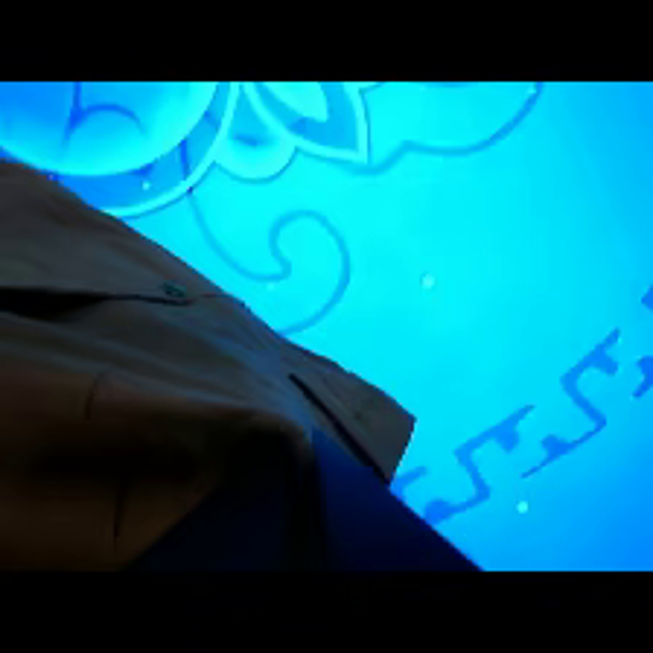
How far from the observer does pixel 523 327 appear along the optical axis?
0.323 meters

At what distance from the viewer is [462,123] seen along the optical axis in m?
0.311

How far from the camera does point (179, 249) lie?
1.085 feet

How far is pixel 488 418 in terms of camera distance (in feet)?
1.093

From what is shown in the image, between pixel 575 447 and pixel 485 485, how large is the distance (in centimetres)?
4.8

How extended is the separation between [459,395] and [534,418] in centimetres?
3.9

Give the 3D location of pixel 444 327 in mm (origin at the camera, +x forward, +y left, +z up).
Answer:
(326, -78, 17)

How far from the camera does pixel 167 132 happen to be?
32.0cm

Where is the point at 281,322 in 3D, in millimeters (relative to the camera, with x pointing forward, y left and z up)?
(333, 1, 20)

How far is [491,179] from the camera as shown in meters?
0.311

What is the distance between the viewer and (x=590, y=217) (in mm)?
310

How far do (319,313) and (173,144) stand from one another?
0.352 ft

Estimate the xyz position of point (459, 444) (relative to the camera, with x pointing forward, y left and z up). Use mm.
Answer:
(337, -88, -41)

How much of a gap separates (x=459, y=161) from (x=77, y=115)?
0.182 meters

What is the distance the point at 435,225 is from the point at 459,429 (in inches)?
4.00

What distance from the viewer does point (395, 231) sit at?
0.320 metres

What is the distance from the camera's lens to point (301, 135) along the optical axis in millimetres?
315

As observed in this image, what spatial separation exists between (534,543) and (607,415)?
75 mm
